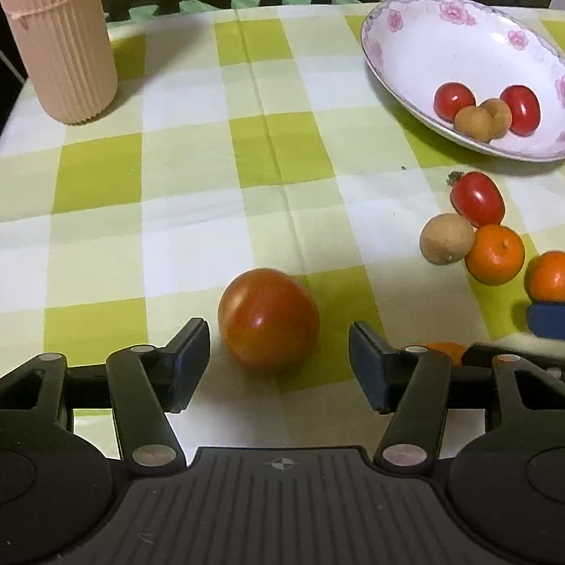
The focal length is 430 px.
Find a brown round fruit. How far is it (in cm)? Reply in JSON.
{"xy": [269, 318], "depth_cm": 15.9}
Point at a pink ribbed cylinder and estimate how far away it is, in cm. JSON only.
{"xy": [57, 56], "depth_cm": 20.6}
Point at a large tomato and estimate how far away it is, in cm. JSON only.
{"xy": [477, 198], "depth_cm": 21.9}
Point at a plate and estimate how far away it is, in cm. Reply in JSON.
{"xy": [420, 41], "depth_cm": 30.4}
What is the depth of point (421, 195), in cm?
24.1
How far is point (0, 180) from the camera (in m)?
0.230
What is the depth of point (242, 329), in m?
0.159
